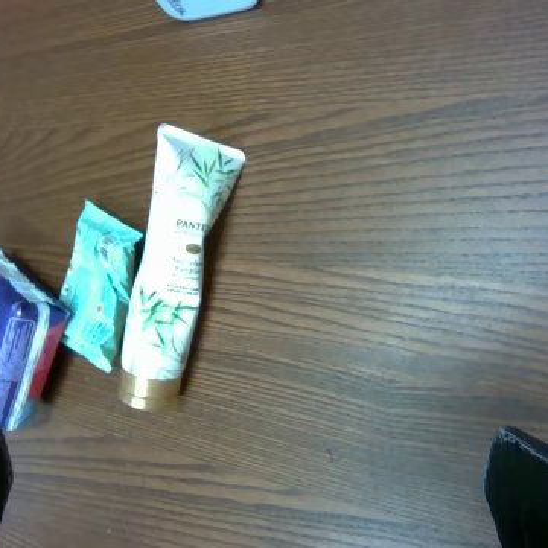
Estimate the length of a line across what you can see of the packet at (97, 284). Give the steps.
True size ≈ 12.4 cm
Edge pixels: (82, 354), (113, 216)
Size in pixels = √((113 - 82)² + (354 - 216)²) = 141 px
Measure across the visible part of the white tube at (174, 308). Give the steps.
True size ≈ 21.1 cm
Edge pixels: (157, 409), (203, 137)
Size in pixels = √((203 - 157)² + (409 - 137)²) = 276 px
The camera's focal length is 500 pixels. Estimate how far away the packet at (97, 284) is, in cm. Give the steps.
Distance = focal length · true size / size in pixels = 500 · 12.4 / 141 = 44.0 cm
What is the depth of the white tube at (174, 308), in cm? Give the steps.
Distance = focal length · true size / size in pixels = 500 · 21.1 / 276 = 38.2 cm
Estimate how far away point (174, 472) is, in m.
0.407
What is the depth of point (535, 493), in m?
0.079
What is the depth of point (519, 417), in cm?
30.0
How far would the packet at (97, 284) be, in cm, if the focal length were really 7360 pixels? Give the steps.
Distance = focal length · true size / size in pixels = 7360 · 12.4 / 141 = 647.3 cm
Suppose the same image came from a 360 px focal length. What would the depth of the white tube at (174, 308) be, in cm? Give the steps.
Distance = focal length · true size / size in pixels = 360 · 21.1 / 276 = 27.5 cm
